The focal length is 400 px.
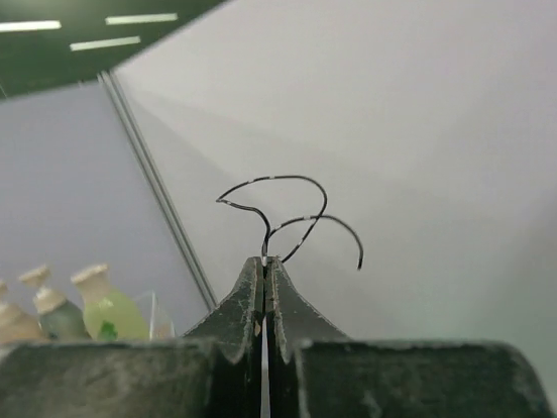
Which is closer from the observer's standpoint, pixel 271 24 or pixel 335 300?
pixel 271 24

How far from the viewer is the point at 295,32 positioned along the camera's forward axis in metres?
0.74

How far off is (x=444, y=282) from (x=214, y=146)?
1.949 feet

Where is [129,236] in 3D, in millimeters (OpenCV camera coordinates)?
(-386, 72, 1012)

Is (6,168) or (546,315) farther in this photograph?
(6,168)

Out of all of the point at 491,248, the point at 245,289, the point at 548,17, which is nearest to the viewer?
the point at 245,289

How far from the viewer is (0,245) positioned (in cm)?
77.5

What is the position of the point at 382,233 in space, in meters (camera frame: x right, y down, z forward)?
(0.217, 0.052, 0.825)

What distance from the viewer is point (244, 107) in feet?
2.83

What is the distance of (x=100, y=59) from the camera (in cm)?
298.1

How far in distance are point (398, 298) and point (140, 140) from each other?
75.8 centimetres

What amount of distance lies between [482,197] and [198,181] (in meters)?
0.66

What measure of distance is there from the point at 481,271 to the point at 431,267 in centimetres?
9.2

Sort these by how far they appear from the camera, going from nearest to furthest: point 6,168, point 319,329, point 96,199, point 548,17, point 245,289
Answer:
1. point 319,329
2. point 245,289
3. point 548,17
4. point 6,168
5. point 96,199

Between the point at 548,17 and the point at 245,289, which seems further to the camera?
the point at 548,17

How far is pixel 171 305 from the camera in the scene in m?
1.09

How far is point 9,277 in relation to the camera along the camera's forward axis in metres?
0.78

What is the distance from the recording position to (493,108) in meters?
0.63

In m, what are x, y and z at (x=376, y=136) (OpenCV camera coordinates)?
(0.184, -0.134, 0.745)

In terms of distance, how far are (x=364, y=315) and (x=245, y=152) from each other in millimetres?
475

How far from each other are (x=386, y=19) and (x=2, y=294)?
2.539ft

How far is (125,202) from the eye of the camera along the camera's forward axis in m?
1.01

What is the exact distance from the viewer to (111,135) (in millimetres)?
1006
